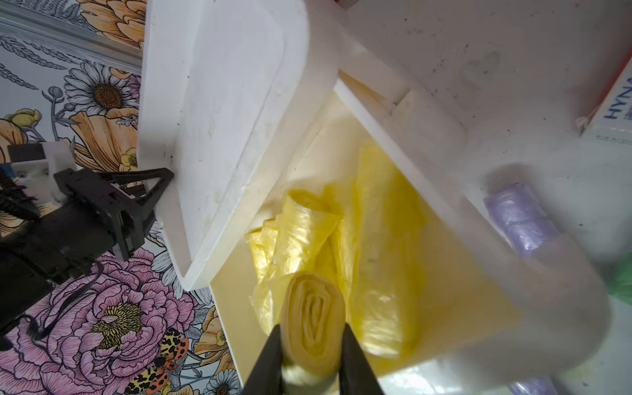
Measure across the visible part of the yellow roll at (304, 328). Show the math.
Actual span ≈ 2.4 cm
Opposite edges: (280, 328), (343, 328)
Span in pixels = 343 - 280 = 63 px
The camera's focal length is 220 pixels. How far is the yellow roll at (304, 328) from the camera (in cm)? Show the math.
Depth = focal length * actual span / span in pixels = 220 * 2.4 / 63 = 8.4 cm
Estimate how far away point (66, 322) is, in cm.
48.4
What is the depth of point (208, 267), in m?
0.210
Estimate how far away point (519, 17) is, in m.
0.228
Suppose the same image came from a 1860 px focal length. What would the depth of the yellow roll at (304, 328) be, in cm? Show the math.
Depth = focal length * actual span / span in pixels = 1860 * 2.4 / 63 = 70.9 cm
